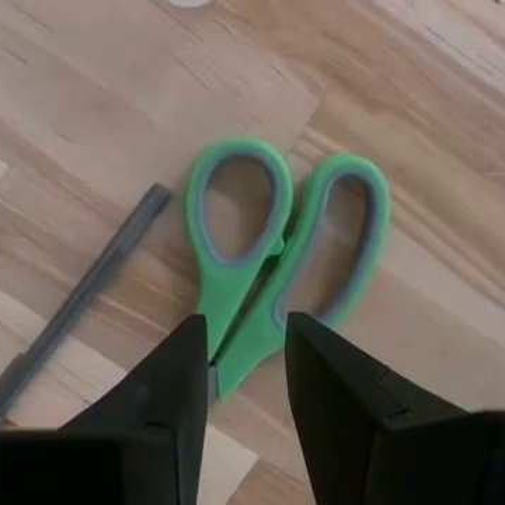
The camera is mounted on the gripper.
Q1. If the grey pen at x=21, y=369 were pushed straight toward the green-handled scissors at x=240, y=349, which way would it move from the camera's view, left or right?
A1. right

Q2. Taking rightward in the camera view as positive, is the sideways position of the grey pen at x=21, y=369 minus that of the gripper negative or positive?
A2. negative

